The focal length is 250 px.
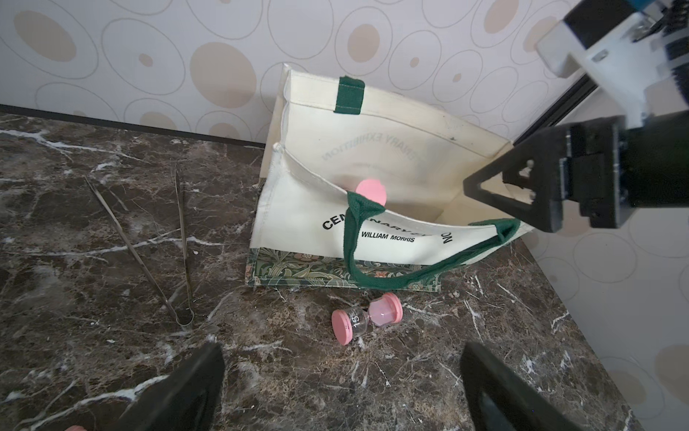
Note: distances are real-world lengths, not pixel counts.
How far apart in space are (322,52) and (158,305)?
435mm

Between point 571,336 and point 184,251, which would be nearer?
point 184,251

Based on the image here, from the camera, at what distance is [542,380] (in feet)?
1.43

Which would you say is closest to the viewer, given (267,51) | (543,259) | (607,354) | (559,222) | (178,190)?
(559,222)

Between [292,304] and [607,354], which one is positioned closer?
[292,304]

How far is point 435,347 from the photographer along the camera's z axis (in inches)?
15.59

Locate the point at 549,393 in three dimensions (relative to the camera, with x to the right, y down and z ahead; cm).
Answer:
(35.0, 28.4, 42.5)

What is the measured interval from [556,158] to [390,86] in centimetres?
41.0

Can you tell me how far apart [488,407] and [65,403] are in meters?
0.36

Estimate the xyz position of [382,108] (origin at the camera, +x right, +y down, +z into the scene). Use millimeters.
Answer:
(50, -134, 334)

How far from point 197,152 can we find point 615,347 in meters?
0.93

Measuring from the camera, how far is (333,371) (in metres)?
0.32

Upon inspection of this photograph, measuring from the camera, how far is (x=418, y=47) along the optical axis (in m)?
0.46

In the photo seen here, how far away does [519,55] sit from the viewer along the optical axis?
0.51 meters

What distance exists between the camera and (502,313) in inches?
19.22

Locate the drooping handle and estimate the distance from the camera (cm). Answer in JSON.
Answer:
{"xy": [350, 242], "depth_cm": 22.4}

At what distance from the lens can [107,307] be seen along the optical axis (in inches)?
10.84

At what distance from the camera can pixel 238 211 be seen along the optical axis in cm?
40.4
